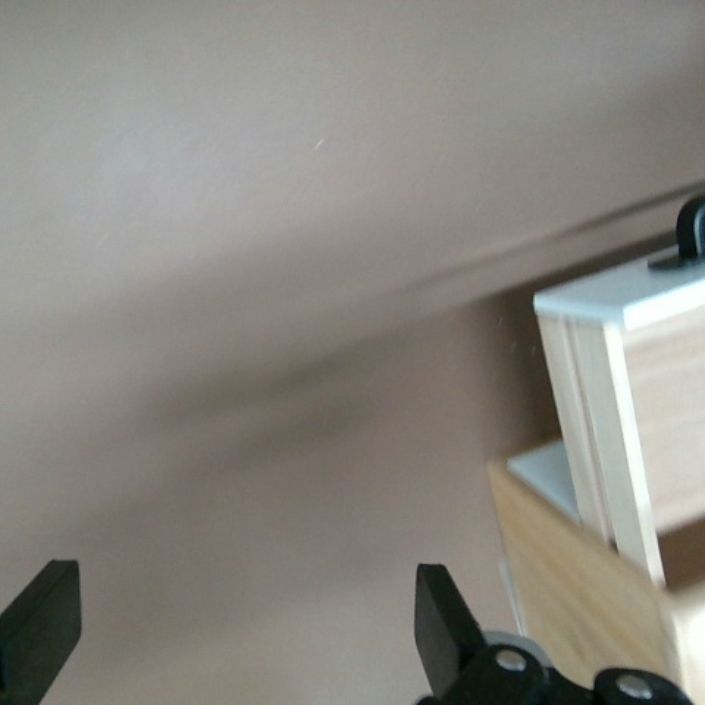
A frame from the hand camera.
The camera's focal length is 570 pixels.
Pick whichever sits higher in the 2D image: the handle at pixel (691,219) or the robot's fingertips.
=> In the 2D image, the handle at pixel (691,219) appears higher than the robot's fingertips.
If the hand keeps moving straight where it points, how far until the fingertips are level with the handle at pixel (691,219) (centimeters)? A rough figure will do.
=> Estimated 22 cm.
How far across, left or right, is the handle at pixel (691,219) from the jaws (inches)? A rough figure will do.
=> Probably 11 in to the right.
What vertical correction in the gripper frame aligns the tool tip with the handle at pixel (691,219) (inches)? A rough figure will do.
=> Go 5 in up.
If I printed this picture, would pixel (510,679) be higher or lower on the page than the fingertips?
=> Pixel (510,679) is lower in the picture.
